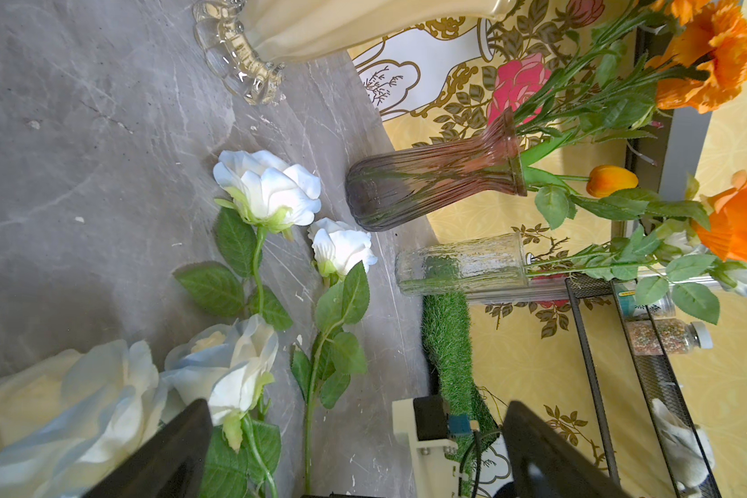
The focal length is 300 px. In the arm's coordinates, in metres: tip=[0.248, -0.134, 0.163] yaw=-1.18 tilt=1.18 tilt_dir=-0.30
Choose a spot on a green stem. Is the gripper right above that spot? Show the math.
Green stem: at (274, 494)
Going straight down, the gripper lands at: (169, 393)
Gap right in the picture ≈ 0.095 m
Gap up in the picture ≈ -0.072 m
Picture right, in the arm's axes = (cos(yaw), sin(yaw)) = (cos(-1.18), sin(-1.18)) = (0.381, -0.925)
Picture up, in the arm's axes = (-sin(yaw), cos(yaw)) = (0.925, 0.381)
Move = gap right × picture right + gap up × picture up = 0.095 × (0.381, -0.925) + (-0.072) × (0.925, 0.381) = (-0.030, -0.115) m
Target = tip + move = (0.248, -0.134) + (-0.030, -0.115) = (0.218, -0.249) m
Distance to move = √((-0.030)² + (-0.115)²) = 0.119 m
Lined up (within 0.02 m)? 0.119 ≥ 0.02, so no
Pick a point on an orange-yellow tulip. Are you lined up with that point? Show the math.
Orange-yellow tulip: at (612, 179)
Going straight down, the gripper lands at: (169, 393)
Gap right in the picture ≈ 0.307 m
Gap up in the picture ≈ 0.187 m
Picture right, in the arm's axes = (cos(yaw), sin(yaw)) = (cos(-1.18), sin(-1.18)) = (0.381, -0.925)
Picture up, in the arm's axes = (-sin(yaw), cos(yaw)) = (0.925, 0.381)
Move = gap right × picture right + gap up × picture up = 0.307 × (0.381, -0.925) + 0.187 × (0.925, 0.381) = (0.290, -0.213) m
Target = tip + move = (0.248, -0.134) + (0.290, -0.213) = (0.538, -0.347) m
Distance to move = √(0.290² + (-0.213)²) = 0.360 m
Lined up (within 0.02 m)? 0.360 ≥ 0.02, so no
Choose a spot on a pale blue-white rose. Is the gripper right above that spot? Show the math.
Pale blue-white rose: at (274, 192)
Going straight down, the gripper lands at: (169, 393)
Gap right in the picture ≈ 0.052 m
Gap up in the picture ≈ 0.130 m
Picture right, in the arm's axes = (cos(yaw), sin(yaw)) = (cos(-1.18), sin(-1.18)) = (0.381, -0.925)
Picture up, in the arm's axes = (-sin(yaw), cos(yaw)) = (0.925, 0.381)
Move = gap right × picture right + gap up × picture up = 0.052 × (0.381, -0.925) + 0.130 × (0.925, 0.381) = (0.140, 0.001) m
Target = tip + move = (0.248, -0.134) + (0.140, 0.001) = (0.388, -0.133) m
Distance to move = √(0.140² + 0.001²) = 0.140 m
Lined up (within 0.02 m)? 0.140 ≥ 0.02, so no
